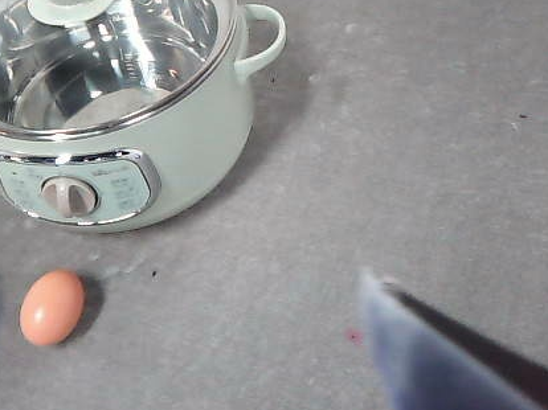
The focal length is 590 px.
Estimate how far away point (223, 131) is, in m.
0.46
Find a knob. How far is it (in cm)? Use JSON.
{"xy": [72, 196], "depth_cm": 41.8}
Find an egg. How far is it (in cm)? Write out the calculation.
Pixel: (52, 308)
Edge pixels: (52, 271), (52, 343)
Span in the image = 343 − 271 = 72 px
True span ≈ 5.3 cm
Distance from the camera = focal length × true span / span in the image = 590 × 5.3 / 72 = 43.4 cm
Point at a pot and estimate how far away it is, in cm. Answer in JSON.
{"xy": [93, 70], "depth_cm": 57.6}
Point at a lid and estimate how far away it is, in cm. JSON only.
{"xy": [122, 31], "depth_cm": 54.7}
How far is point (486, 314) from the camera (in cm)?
41.4
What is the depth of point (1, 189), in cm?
46.0
